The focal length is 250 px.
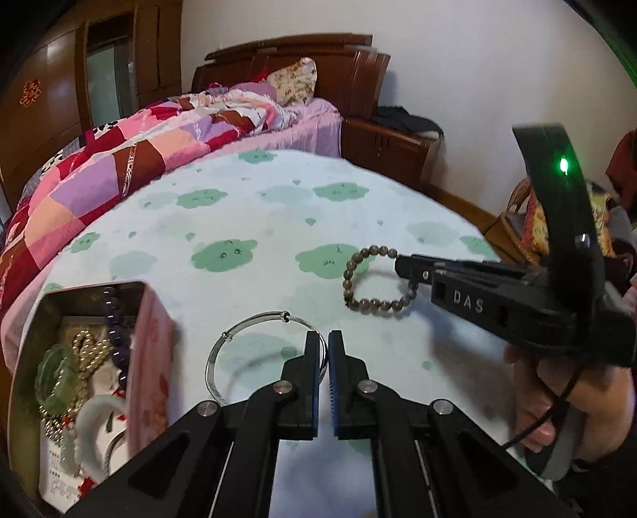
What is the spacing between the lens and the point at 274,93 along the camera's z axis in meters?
1.166

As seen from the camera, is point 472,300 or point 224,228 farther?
point 224,228

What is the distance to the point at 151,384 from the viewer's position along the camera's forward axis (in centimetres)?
11.0

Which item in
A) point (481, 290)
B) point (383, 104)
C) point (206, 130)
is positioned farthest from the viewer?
point (383, 104)

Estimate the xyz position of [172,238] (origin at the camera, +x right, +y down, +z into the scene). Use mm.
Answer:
(-165, -40, 234)

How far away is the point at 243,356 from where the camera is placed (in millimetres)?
159

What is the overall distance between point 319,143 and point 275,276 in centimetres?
118.8

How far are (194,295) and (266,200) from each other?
15.0 centimetres

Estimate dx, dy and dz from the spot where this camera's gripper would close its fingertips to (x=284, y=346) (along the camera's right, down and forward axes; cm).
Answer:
(-2.6, 1.7, 3.7)

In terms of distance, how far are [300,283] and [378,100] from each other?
168.8 centimetres

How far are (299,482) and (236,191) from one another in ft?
1.033

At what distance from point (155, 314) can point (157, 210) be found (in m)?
0.201

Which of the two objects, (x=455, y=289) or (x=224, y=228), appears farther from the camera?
(x=224, y=228)

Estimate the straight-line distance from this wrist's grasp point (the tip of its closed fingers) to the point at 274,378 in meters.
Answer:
0.050

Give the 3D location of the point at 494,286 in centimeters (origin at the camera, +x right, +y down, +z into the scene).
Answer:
(8.3, 0.6, 9.6)

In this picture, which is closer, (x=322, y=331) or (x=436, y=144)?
(x=322, y=331)

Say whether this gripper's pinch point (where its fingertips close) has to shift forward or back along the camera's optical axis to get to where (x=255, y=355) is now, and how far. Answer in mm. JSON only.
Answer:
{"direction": "forward", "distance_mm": 31}

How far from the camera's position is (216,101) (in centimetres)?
104.3

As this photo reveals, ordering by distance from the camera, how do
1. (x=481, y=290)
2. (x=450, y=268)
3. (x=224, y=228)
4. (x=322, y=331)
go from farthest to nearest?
(x=224, y=228), (x=322, y=331), (x=450, y=268), (x=481, y=290)

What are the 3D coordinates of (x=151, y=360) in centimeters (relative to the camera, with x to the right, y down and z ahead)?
(-10.5, 5.3, 11.9)

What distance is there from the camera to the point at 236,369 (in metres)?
0.152

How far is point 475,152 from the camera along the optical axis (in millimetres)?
1210

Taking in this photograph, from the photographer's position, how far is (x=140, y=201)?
279 millimetres

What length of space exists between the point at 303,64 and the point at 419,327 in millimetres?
1689

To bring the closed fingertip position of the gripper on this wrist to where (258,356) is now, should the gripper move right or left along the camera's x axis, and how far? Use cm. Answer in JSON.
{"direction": "left", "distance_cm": 4.3}

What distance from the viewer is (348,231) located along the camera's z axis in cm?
25.4

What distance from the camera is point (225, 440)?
6.1 cm
